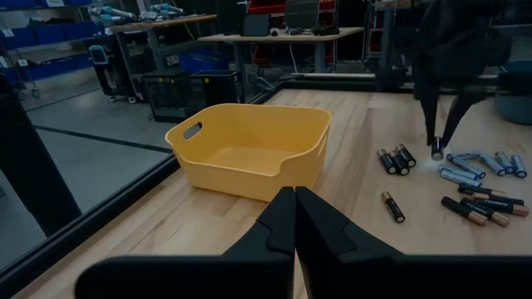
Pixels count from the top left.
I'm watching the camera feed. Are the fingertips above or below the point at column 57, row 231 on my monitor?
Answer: In the image, the fingertips are above the point at column 57, row 231.
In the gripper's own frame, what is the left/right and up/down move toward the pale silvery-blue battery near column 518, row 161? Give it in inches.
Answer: The in-plane displacement from the gripper axis to the pale silvery-blue battery near column 518, row 161 amounts to 12.4 inches to the right and 2.9 inches down.
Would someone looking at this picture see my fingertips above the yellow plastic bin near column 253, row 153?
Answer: No.
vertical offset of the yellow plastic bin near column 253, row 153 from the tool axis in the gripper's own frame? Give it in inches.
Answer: The TCP, moving up or down in the end effector's frame to center on the yellow plastic bin near column 253, row 153, needs to go 3.8 inches down.
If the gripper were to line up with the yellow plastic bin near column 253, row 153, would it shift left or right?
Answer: Aligning the TCP with the yellow plastic bin near column 253, row 153 requires a shift to the left.
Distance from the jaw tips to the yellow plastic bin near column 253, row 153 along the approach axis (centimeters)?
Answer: The along-axis distance from the fingertips to the yellow plastic bin near column 253, row 153 works out to 31.5 centimeters.
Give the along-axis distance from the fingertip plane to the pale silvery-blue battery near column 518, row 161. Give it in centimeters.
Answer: The forward offset of the pale silvery-blue battery near column 518, row 161 from the gripper's fingertips along the gripper's axis is 22.6 centimeters.
